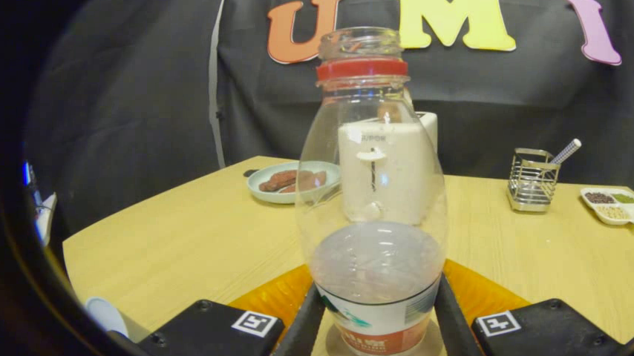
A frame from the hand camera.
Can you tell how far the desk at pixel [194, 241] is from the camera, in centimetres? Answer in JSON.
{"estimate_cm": 35.5}
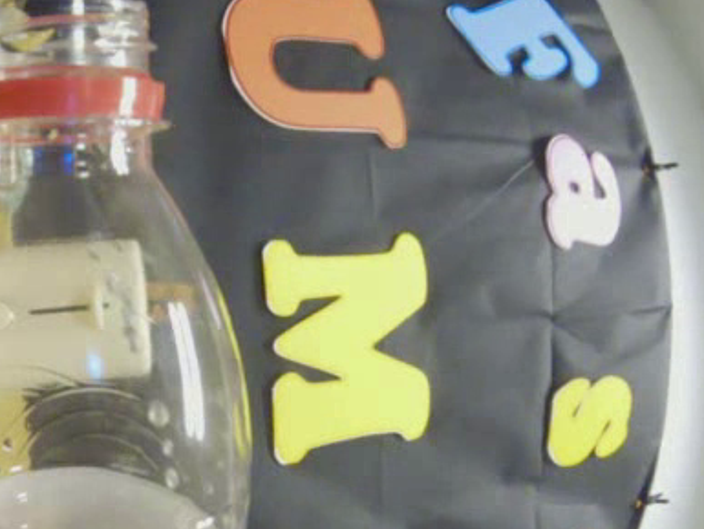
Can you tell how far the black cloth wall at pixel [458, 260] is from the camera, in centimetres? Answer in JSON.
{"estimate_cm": 102.3}
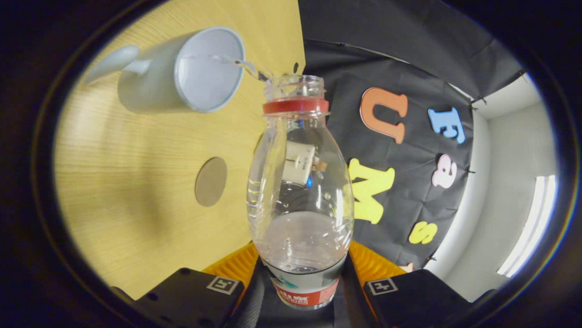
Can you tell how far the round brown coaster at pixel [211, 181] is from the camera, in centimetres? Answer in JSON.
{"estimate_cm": 35.4}
